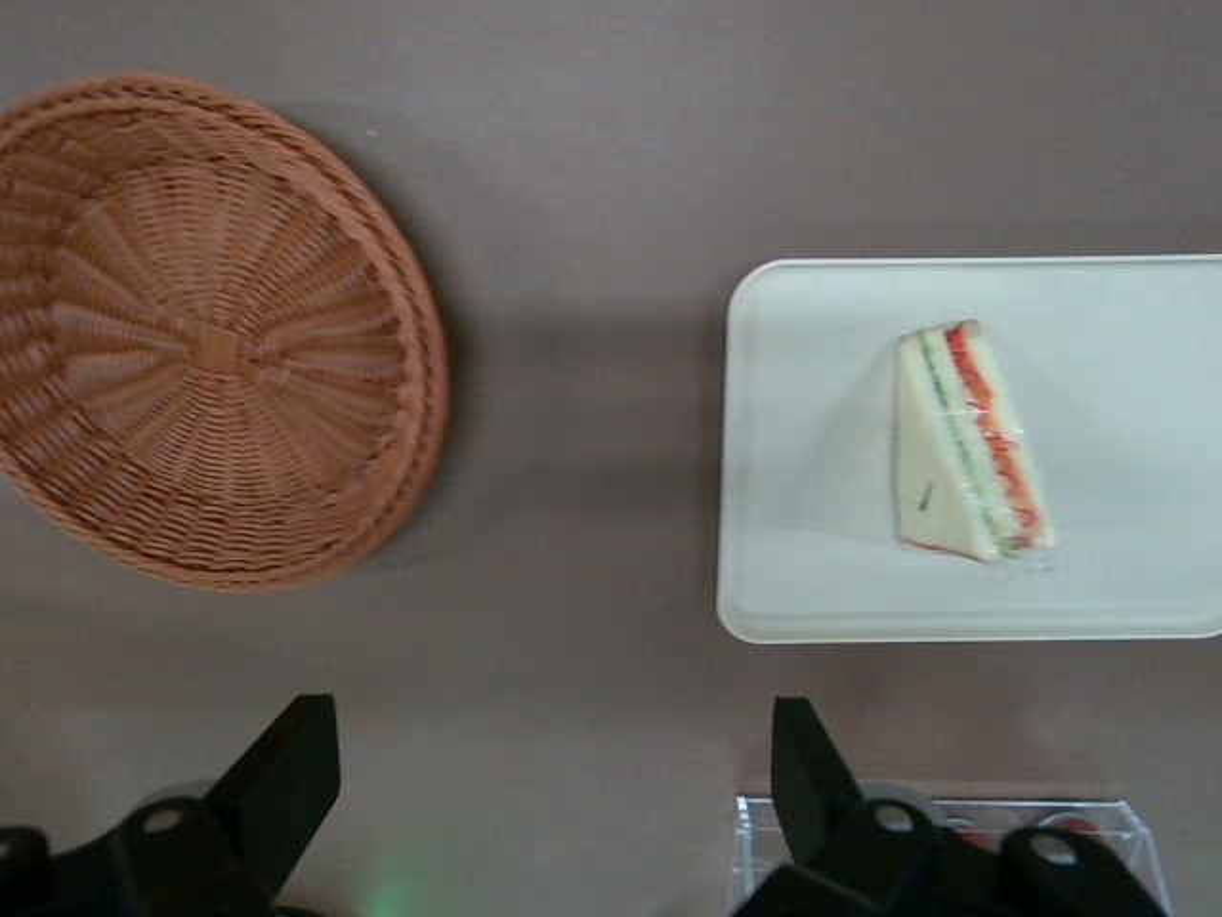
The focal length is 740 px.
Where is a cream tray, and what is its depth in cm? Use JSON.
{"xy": [821, 480], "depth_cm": 49.2}
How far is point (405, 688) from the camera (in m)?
0.559
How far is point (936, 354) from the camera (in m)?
0.443
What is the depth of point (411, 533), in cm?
51.2
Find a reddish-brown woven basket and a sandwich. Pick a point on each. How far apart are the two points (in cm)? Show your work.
Reddish-brown woven basket: at (212, 344), depth ≈ 45.5 cm
Sandwich: at (972, 446), depth ≈ 41.6 cm
Difference in the image plane ≈ 45.4 cm
Depth difference = 45.5 − 41.6 = 3.9 cm
Total distance = √(difference in the image plane² + depth difference²) = √(45.4² + 3.9²) = 45.6 cm
